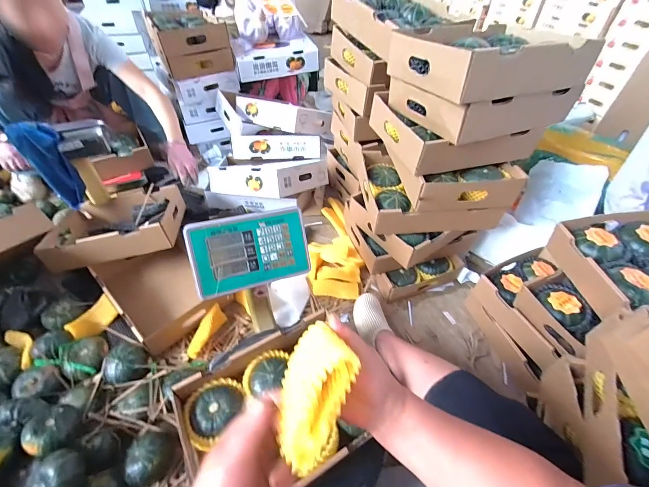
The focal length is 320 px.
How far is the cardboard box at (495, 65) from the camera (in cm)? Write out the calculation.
Opposite edges: (387, 65), (593, 65)
Actual span: about 45.5 cm
Span in pixels = 593 - 387 = 206 px
Distance = focal length * actual span / span in pixels = 320 * 45.5 / 206 = 70.7 cm
